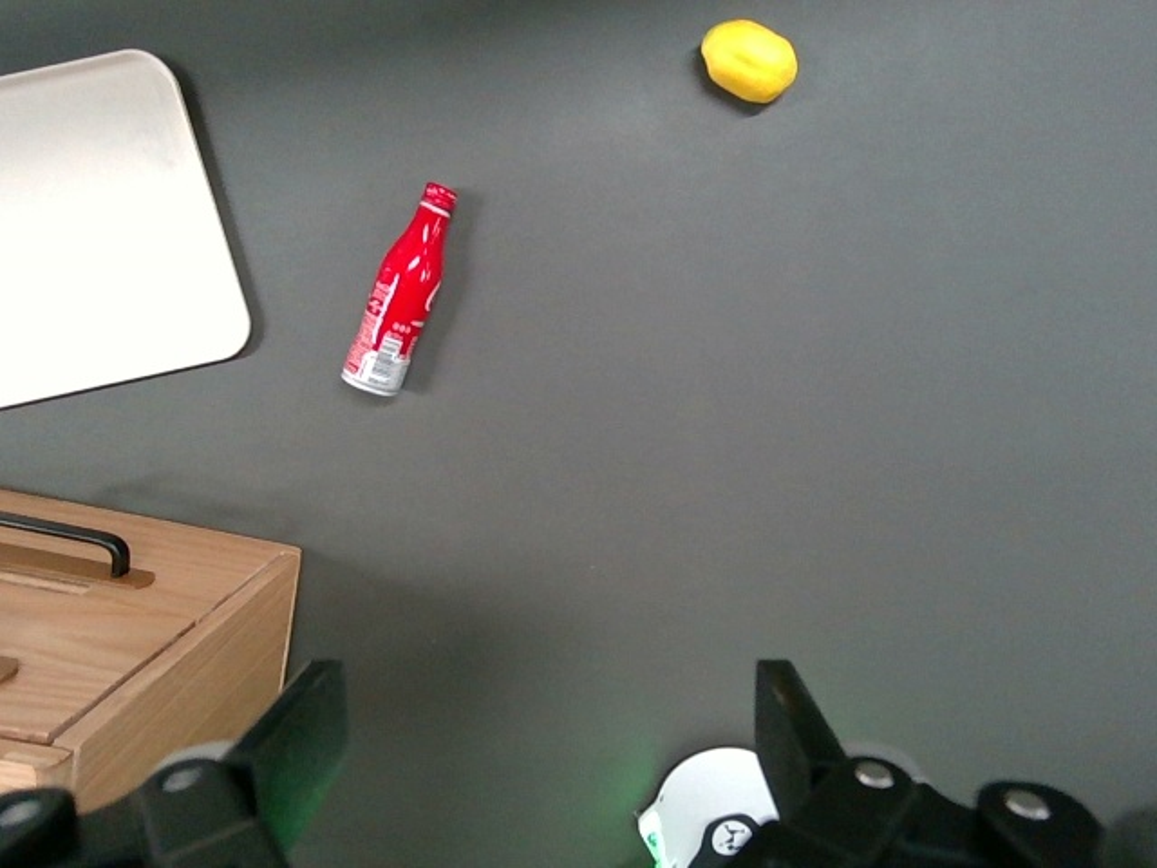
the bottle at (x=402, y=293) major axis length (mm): 191
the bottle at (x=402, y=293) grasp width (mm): 50
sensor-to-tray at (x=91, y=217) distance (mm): 613
